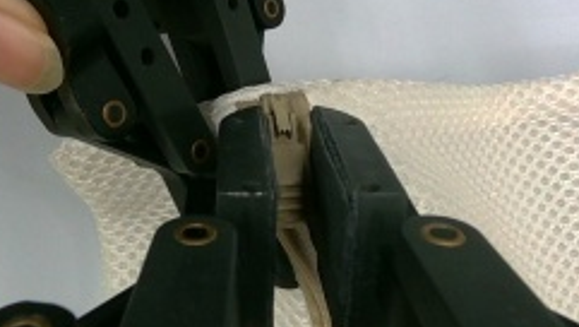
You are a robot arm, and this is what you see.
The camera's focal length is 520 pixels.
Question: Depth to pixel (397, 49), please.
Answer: approximately 18.8 cm

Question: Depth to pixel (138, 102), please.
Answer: approximately 10.5 cm

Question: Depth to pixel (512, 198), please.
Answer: approximately 17.1 cm

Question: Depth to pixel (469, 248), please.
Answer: approximately 6.7 cm

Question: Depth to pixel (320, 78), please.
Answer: approximately 18.1 cm

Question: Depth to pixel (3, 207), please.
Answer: approximately 15.9 cm

